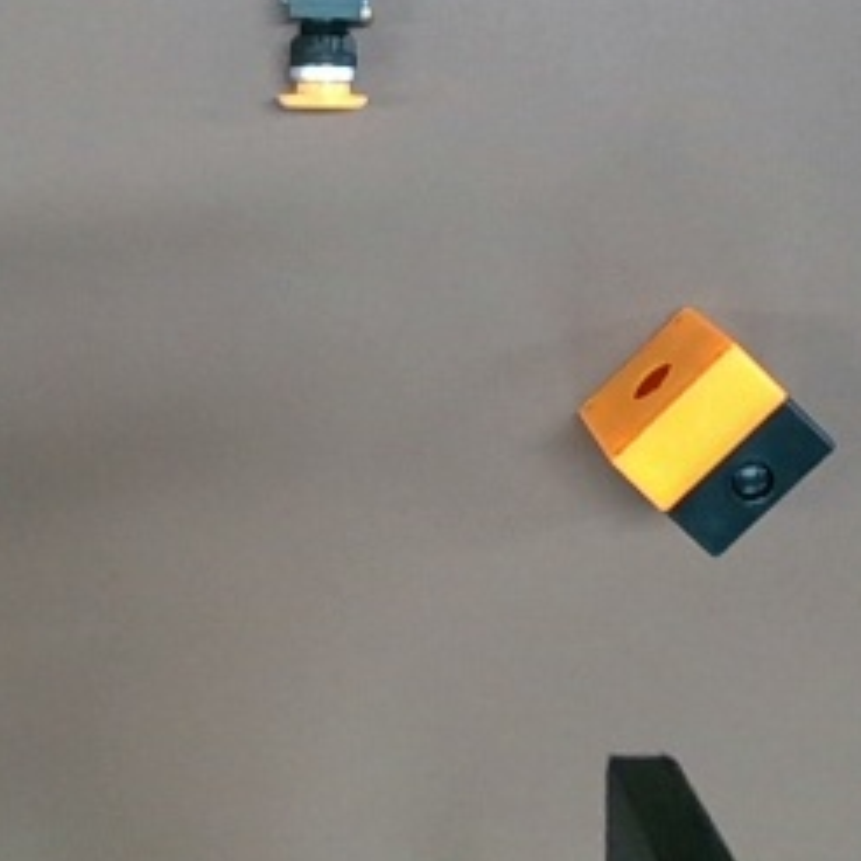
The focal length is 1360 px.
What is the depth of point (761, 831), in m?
0.69
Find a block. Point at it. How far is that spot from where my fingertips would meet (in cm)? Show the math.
Where the fingertips would meet: pixel (210, 785), depth ~ 16.4 cm
Block: pixel (705, 435), depth ~ 56.3 cm
Forward = object depth - fingertip depth = 56.3 - 16.4 = 39.9 cm
Right of the fingertips ~ 18.0 cm
Down from the fingertips ~ 0.0 cm
Total distance = sqrt(forward**2 + right**2 + down**2) = sqrt(39.9**2 + 18.0**2 + 0.0**2) = 43.8 cm
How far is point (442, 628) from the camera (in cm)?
66.3
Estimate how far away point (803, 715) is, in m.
0.67
